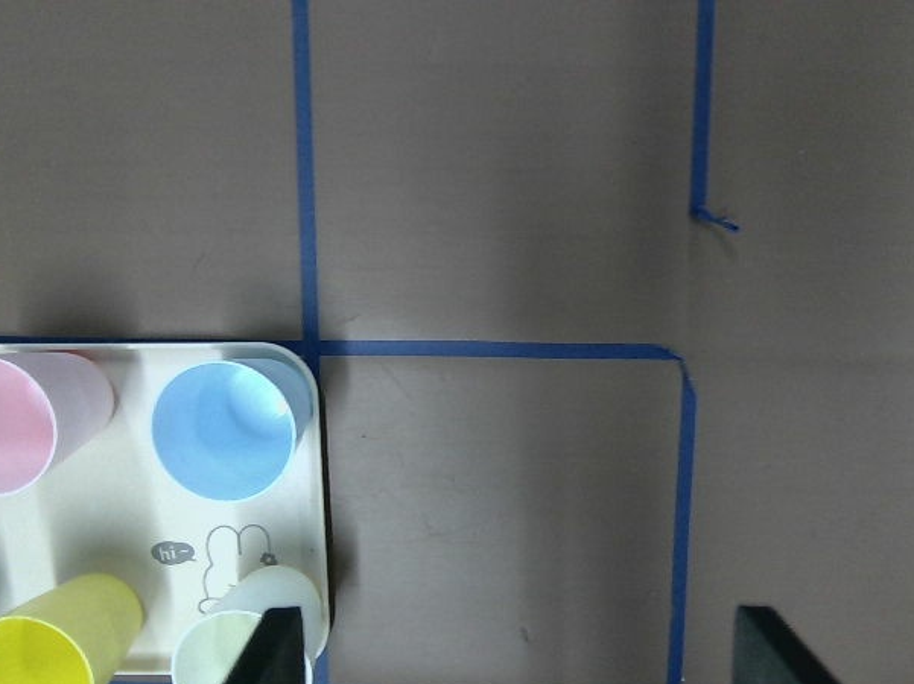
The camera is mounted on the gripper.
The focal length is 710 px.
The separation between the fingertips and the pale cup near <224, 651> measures 34.3 centimeters.
